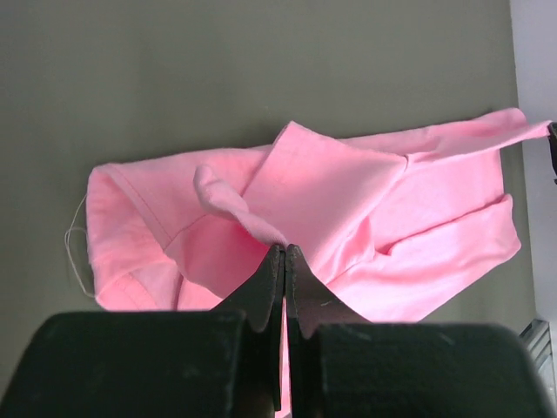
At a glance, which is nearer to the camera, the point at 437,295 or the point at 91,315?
the point at 91,315

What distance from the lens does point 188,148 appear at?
249 mm

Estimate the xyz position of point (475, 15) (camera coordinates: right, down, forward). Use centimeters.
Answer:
(31.0, -31.2, 54.0)

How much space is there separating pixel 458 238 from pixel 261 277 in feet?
1.52

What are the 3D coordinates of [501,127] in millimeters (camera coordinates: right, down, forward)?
(346, -130, 532)

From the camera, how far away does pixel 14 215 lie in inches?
7.38

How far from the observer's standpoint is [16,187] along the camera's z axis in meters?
0.19

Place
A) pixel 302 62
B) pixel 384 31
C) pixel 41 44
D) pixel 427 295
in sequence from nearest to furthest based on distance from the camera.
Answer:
1. pixel 41 44
2. pixel 302 62
3. pixel 384 31
4. pixel 427 295

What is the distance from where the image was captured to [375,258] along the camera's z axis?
366mm

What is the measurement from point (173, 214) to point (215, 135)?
75mm

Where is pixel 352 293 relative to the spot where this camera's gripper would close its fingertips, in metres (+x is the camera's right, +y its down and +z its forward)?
(0.070, 0.065, 0.194)

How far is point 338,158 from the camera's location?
26.4 cm

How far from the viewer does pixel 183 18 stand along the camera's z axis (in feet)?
0.81

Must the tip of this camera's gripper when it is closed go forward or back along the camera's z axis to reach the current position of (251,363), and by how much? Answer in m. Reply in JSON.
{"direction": "back", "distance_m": 0.100}

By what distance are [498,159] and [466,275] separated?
221mm

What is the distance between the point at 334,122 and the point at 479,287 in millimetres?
392

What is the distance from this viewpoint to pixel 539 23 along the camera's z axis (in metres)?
0.66

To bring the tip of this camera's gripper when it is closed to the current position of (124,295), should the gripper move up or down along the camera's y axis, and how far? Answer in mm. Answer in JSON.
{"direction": "down", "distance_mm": 36}

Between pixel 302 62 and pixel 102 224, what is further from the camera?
pixel 302 62

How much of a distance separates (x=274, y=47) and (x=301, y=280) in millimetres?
256

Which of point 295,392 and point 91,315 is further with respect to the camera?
point 295,392

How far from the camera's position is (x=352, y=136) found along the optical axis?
356mm

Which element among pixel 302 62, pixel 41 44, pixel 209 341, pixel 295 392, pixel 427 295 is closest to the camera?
pixel 209 341

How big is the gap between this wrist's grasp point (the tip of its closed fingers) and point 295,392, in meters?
0.08

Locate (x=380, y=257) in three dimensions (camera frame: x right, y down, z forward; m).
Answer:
(0.107, 0.052, 0.372)

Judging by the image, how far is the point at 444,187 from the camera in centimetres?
46.9
